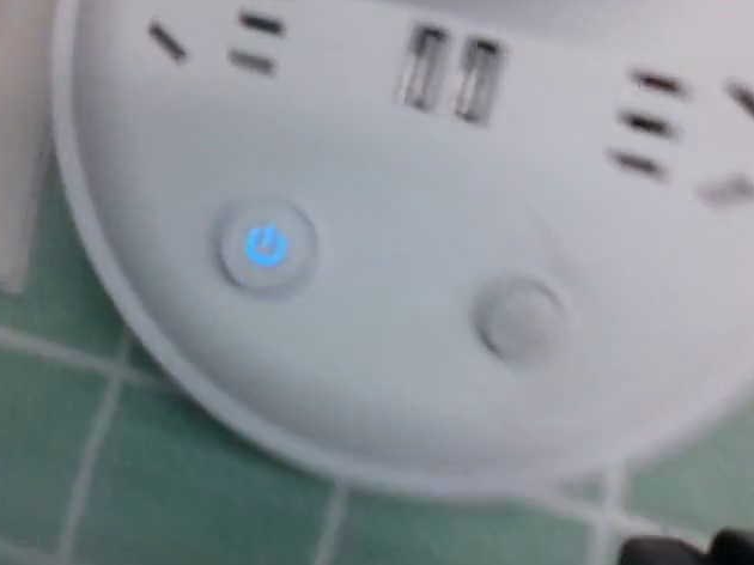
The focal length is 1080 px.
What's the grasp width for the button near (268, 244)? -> roughly 1.5 cm
